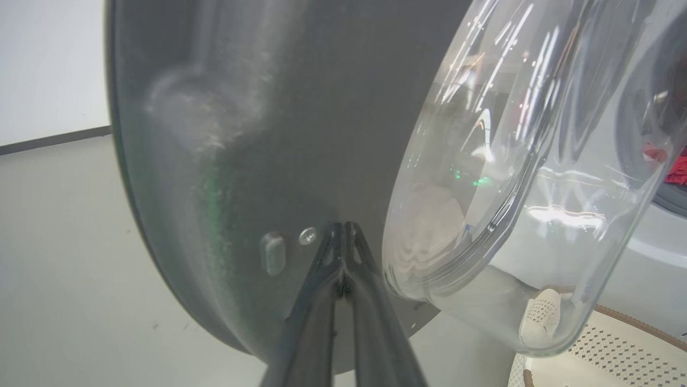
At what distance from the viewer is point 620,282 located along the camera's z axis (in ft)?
1.364

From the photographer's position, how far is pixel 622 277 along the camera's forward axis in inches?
16.31
